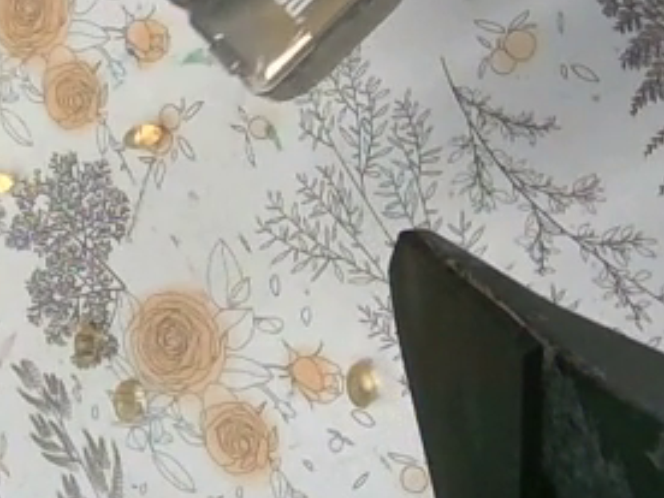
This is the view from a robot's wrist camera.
In this image, is the spot at <441, 280> over 18 cm away from the camera?
=> Nope.
How far from the camera would you say the spot at <169, 434> is?
=> It's roughly 37 cm from the lens.
how far away is the spot at <39, 299> from the camera in this shot
=> Maybe 38 cm.
Estimate the true distance between the spot at <169, 434> and the spot at <39, 299>.
=> roughly 8 cm
How far would I have to move to get from the spot at <138, 37> to the spot at <27, 251> in a straight line?
=> It's about 10 cm.
Camera-to-spot at <138, 37> range?
=> About 35 cm from the camera.
